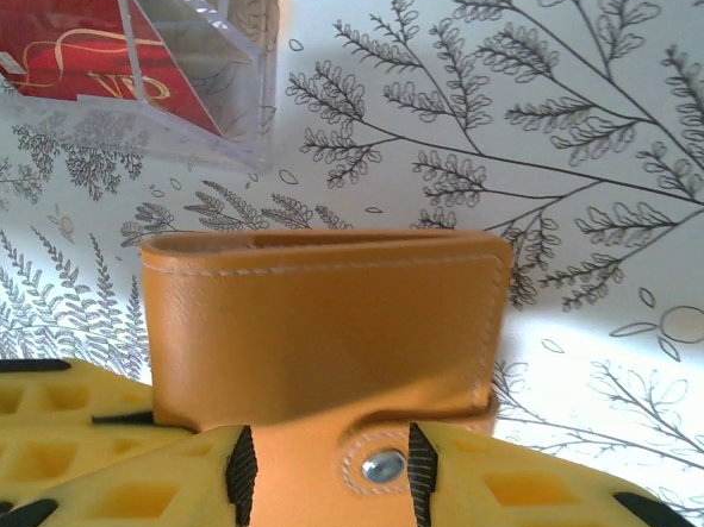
The way the card holder at x=323, y=327 must go, vertically in the frame, to land at the metal snap stud is down.
In the image, the sideways direction away from the metal snap stud for the gripper is left.
